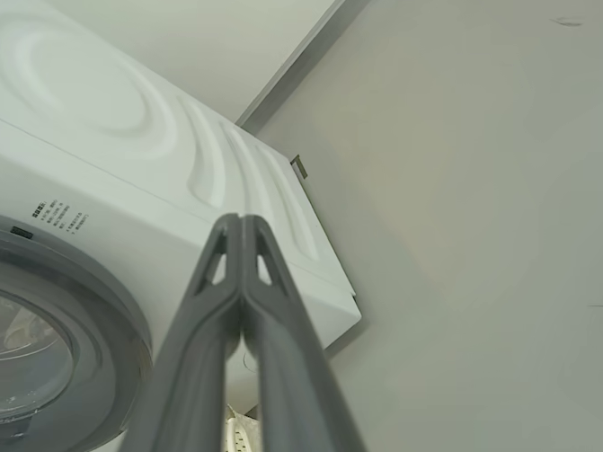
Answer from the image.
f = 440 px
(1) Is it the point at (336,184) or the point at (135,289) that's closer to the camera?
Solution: the point at (135,289)
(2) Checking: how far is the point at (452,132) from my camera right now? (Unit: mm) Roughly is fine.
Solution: 651 mm
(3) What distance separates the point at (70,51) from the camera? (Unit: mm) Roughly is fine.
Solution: 506 mm
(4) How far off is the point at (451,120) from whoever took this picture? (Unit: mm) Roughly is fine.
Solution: 659 mm
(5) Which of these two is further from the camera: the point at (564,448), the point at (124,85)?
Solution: the point at (124,85)
